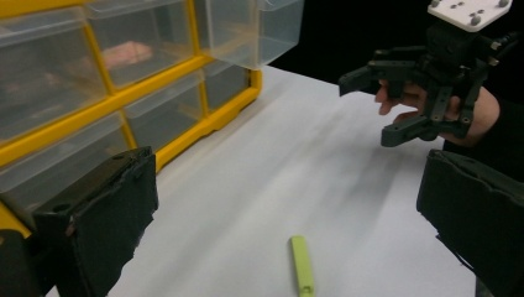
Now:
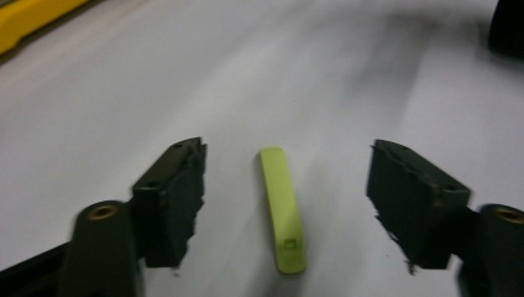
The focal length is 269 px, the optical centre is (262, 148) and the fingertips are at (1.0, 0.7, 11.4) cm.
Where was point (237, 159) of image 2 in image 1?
[278, 242]
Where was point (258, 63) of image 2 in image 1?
[291, 181]
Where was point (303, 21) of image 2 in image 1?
[319, 152]
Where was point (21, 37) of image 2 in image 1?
[163, 166]
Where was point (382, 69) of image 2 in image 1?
[367, 186]
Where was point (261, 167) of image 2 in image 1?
[291, 248]
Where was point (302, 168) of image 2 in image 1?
[315, 250]
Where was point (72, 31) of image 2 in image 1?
[184, 160]
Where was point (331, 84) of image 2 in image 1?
[335, 196]
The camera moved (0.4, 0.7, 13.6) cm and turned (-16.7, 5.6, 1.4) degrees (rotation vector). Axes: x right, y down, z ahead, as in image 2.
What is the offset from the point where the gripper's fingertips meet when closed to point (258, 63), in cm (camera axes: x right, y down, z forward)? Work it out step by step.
Match in image 1: (291, 181)
Lens distortion: small
Without the rotation = (291, 181) rotated by (16.7, -5.6, -1.4) degrees = (264, 102)
Disparity in y = 102 − 63 = 39 px
Pixels from centre = 102 − 148 = -46 px
Depth = (focal length × move down − pixels from centre × move ahead) ÷ disparity = (269 × 0.7 − (-46) × 13.6) ÷ 39 = (188.3 − (-625.6)) ÷ 39 = 813.9 ÷ 39 = 20.9 cm
Right of the camera = (x − centre x) × depth ÷ focal length = (258 − 262) × 20.9 ÷ 269 = -0.3 cm
Down from the camera = (y − centre y) × depth ÷ focal length = (63 − 148) × 20.9 ÷ 269 = -6.6 cm
From the fingertips = (right, down, depth) − fingertips = (-0.3, -6.6, 20.9) − (1.0, 0.7, 11.4) = (-1.3, -7.3, 9.5) cm
Between the fingers? no
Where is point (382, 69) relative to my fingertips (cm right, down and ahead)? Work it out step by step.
Match in image 1: (367, 186)
Lens distortion: small
Without the rotation = (367, 186) rotated by (16.7, -5.6, -1.4) degrees = (338, 105)
Disparity in x = 338 − 382 = -44 px
Pixels from centre = 338 − 262 = 76 px
Depth = (focal length × move right − pixels from centre × move ahead) ÷ disparity = (269 × 0.4 − 76 × 13.6) ÷ (-44) = (107.6 − 1033.6) ÷ (-44) = -926 ÷ (-44) = 21.0 cm
Right of the camera = (x − centre x) × depth ÷ focal length = (382 − 262) × 21.0 ÷ 269 = 9.4 cm
Down from the camera = (y − centre y) × depth ÷ focal length = (69 − 148) × 21.0 ÷ 269 = -6.2 cm
From the fingertips = (right, down, depth) − fingertips = (9.4, -6.2, 21.0) − (1.0, 0.7, 11.4) = (8.4, -6.9, 9.6) cm
Between the fingers? no
